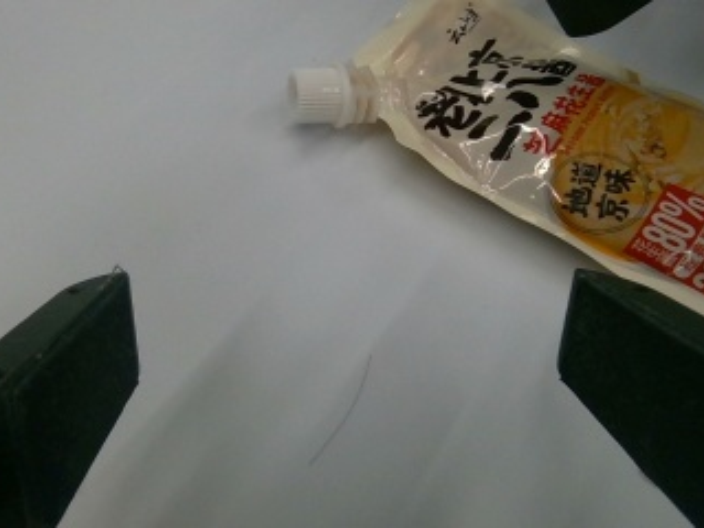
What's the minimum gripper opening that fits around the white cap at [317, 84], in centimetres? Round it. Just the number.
2
